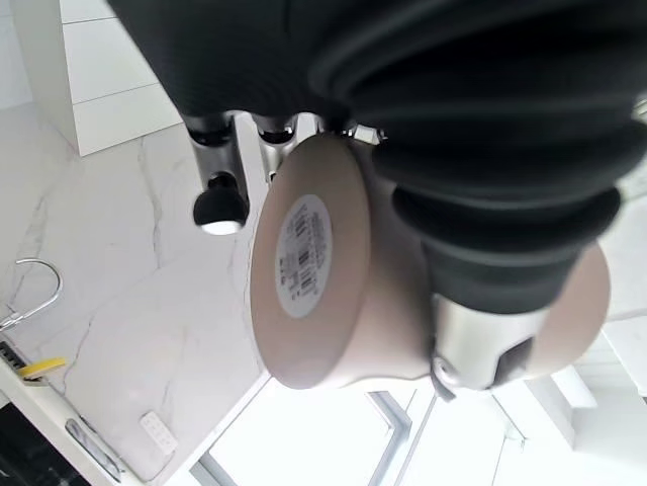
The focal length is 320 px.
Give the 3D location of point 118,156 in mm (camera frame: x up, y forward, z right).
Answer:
(335, 1015, -678)

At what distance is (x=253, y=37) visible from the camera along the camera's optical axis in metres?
0.07

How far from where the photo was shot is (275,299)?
12.2cm

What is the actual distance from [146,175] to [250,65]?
1.16 meters

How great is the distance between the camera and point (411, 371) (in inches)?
3.87

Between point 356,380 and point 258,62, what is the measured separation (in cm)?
8.5

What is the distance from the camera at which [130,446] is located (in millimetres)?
901

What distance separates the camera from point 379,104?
6.4cm

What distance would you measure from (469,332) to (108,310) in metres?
1.09

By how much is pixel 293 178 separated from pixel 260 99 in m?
0.04

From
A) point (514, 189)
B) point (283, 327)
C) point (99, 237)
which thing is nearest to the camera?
point (514, 189)

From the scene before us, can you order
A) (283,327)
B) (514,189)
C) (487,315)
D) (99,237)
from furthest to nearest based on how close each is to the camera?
1. (99,237)
2. (283,327)
3. (487,315)
4. (514,189)

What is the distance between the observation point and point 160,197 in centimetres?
104.9

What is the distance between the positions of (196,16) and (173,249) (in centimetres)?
109.1

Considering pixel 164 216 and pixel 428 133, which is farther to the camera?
pixel 164 216

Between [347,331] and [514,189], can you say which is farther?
[347,331]

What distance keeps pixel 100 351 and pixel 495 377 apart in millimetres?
1099

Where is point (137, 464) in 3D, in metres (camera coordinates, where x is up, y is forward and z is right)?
(-0.578, 0.902, -0.549)

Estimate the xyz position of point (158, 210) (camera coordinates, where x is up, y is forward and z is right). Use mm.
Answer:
(168, 1040, -566)

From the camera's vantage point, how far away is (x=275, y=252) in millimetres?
127

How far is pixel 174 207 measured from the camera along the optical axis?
3.489 ft

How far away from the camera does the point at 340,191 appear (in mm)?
101

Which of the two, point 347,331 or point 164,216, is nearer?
point 347,331
